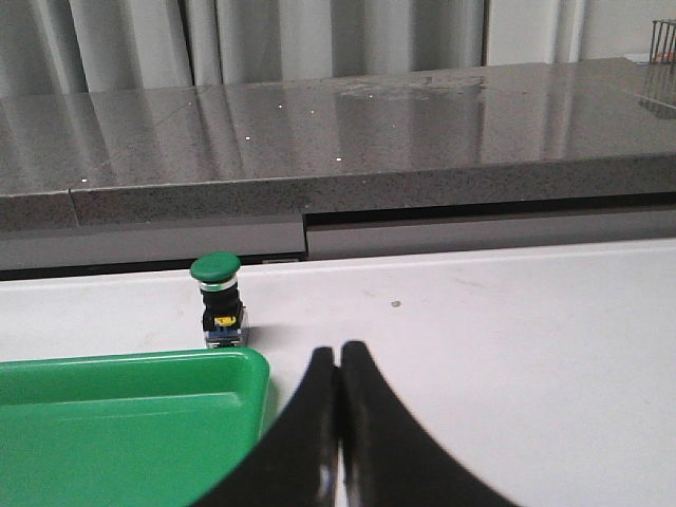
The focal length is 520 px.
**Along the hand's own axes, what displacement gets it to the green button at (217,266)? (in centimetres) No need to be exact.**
10 centimetres left, 9 centimetres down, 27 centimetres forward

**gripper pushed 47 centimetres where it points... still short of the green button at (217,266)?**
no

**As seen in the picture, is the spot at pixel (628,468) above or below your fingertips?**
below

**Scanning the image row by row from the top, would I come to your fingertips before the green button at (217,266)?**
no

